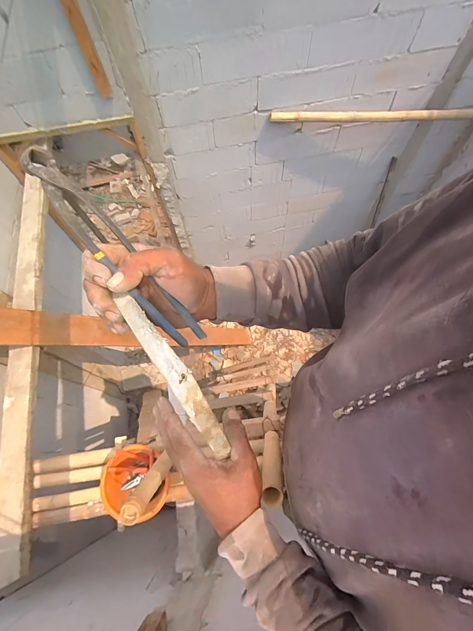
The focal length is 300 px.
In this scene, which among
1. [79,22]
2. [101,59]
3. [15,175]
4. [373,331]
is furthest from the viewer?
[15,175]

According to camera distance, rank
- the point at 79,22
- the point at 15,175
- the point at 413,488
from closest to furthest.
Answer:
the point at 413,488 < the point at 79,22 < the point at 15,175

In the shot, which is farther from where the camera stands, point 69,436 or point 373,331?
point 69,436

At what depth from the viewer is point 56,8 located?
50.27 inches

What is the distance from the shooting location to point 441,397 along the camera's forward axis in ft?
0.581

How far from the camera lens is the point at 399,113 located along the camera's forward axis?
6.947ft

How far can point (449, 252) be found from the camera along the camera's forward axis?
0.212m

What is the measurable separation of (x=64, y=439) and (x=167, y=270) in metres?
2.262

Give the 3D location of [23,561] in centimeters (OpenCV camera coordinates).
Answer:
(-83.5, 96.4, 119.0)

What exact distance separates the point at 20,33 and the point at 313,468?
2069mm

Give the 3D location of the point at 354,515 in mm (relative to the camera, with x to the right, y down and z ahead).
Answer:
(96, 162, 246)

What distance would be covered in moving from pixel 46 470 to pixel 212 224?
224.7cm

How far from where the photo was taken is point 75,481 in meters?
1.319

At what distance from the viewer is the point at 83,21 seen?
4.340ft

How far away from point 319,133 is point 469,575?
256.5cm

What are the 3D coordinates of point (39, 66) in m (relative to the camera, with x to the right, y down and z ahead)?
(-0.967, -1.225, 1.493)

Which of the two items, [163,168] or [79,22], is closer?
[79,22]

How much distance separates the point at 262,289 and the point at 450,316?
0.672 ft

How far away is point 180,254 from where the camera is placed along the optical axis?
301 millimetres

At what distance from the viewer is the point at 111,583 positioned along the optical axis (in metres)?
1.307

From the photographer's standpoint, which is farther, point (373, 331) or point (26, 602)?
point (26, 602)

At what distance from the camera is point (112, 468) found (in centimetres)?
118.2

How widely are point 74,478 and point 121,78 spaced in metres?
1.966
